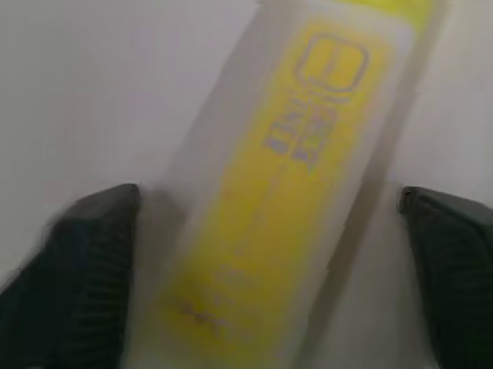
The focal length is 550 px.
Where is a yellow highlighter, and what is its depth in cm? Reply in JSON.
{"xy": [221, 330], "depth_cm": 8.1}
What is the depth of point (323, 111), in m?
0.09
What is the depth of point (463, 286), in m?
0.08
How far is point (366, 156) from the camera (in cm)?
9.5
